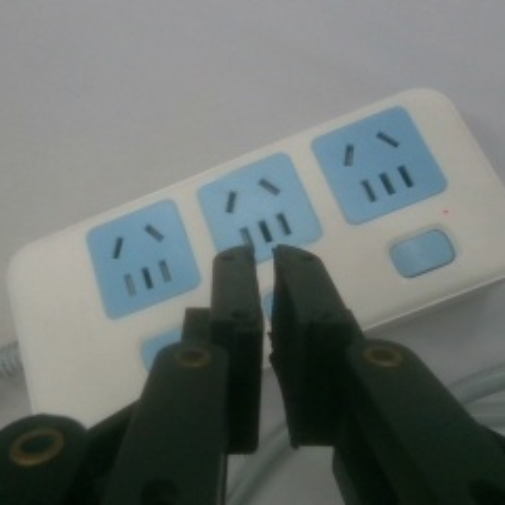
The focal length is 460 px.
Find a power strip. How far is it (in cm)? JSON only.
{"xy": [375, 190], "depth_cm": 14.6}
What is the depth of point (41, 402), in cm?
14.8
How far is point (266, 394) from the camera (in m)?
0.164
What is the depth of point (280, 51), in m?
0.200
